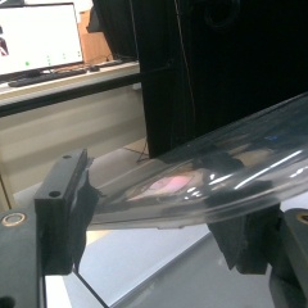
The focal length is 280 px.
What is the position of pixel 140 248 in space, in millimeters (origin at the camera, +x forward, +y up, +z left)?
(294, -100, 15)

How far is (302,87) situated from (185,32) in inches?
21.76

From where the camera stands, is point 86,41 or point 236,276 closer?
point 236,276

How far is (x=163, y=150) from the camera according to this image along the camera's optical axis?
150.5cm

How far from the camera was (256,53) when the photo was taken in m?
1.32

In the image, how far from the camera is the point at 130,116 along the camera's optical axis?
1.73m

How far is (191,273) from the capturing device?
0.26 metres

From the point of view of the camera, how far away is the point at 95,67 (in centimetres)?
170.8

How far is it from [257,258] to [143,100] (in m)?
1.30

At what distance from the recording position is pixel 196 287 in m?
0.25

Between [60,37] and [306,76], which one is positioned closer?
[306,76]

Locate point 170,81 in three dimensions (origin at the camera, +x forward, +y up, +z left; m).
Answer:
(1.389, 0.356, -0.073)

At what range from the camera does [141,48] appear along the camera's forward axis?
4.114 feet

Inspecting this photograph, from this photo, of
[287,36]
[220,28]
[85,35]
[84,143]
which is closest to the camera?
[287,36]

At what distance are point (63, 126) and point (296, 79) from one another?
1107mm

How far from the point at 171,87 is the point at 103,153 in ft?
1.88

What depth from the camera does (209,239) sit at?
0.30 meters
